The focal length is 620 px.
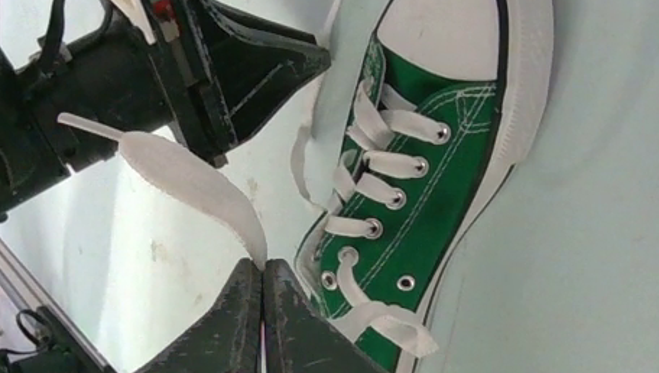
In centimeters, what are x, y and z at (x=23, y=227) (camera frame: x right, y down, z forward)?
(-38.6, 5.2, 74.8)

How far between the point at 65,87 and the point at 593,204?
0.778 ft

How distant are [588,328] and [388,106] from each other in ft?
0.439

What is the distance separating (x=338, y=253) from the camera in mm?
292

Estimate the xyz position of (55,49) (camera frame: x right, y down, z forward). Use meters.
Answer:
(-0.126, -0.063, 0.274)

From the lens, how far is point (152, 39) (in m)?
0.258

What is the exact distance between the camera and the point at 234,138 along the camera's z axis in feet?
1.040

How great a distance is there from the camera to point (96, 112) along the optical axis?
0.897ft

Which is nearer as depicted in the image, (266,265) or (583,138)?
(266,265)

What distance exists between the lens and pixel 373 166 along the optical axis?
0.283 meters

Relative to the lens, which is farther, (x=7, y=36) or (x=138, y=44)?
(x=7, y=36)

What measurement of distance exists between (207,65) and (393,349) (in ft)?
0.554

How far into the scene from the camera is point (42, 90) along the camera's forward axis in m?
0.265

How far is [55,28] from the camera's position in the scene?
27.5 cm

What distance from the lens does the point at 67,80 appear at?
26.9 centimetres

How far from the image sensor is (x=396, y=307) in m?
0.306

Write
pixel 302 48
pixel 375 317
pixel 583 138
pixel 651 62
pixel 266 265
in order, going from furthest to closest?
pixel 302 48, pixel 375 317, pixel 583 138, pixel 651 62, pixel 266 265

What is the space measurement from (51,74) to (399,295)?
0.192m

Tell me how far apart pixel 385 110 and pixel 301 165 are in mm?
112

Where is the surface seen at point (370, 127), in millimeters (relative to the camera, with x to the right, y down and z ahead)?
(18, -26, 286)

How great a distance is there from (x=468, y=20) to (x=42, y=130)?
0.189 metres

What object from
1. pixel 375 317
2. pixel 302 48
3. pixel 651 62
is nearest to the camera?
pixel 651 62

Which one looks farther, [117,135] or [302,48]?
[302,48]
